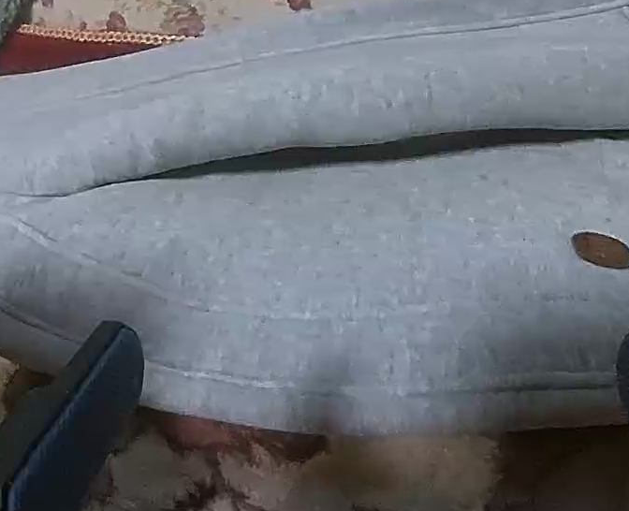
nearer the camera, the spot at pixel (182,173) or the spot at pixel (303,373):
The spot at pixel (303,373).
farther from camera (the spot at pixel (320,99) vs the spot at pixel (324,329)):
The spot at pixel (320,99).
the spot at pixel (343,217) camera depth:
0.29 m.
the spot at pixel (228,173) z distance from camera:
0.32 m.
